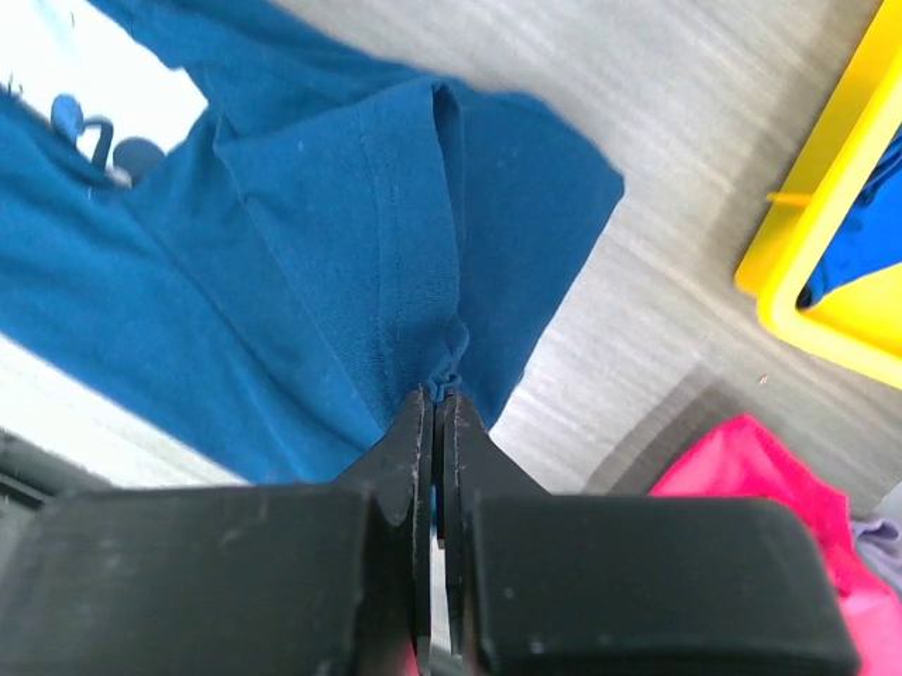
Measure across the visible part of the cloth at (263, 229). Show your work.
Actual size ≈ 22.7 cm
Edge pixels: (156, 423), (361, 54)
Size in the image = √((361 - 156)² + (423 - 54)²) = 422 px
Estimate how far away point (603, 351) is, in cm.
32.1
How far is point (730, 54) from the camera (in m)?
0.28
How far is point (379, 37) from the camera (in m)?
0.27
